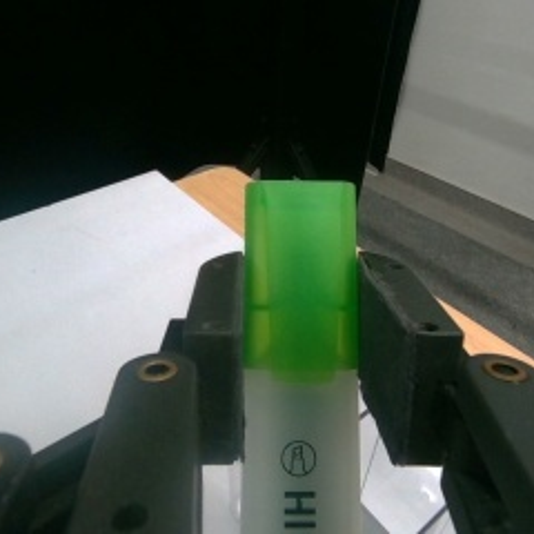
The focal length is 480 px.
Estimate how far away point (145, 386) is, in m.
0.067
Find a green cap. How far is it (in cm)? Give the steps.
Position in the image: (299, 212)
Opposite edges: (245, 280), (354, 280)
Size in the image = 354 − 245 = 109 px
Real size ≈ 2.1 cm
Depth = focal length × real size ÷ size in the image = 480 × 2.1 ÷ 109 = 9.2 cm
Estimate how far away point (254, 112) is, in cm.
137.0
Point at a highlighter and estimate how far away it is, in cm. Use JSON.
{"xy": [321, 379], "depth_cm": 9.0}
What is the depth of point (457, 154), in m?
1.689
